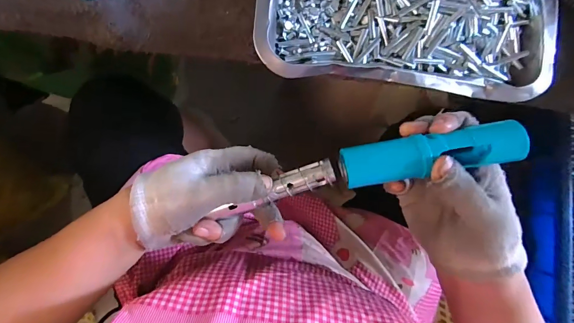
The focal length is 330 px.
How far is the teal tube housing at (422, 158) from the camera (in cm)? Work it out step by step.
Edges: (341, 169), (529, 139)
Physical size ≈ 13.9 cm
Size in the image = √((529 − 341)² + (169 − 139)²) = 190 px
Depth = focal length × physical size ÷ size in the image = 330 × 13.9 ÷ 190 = 24.1 cm
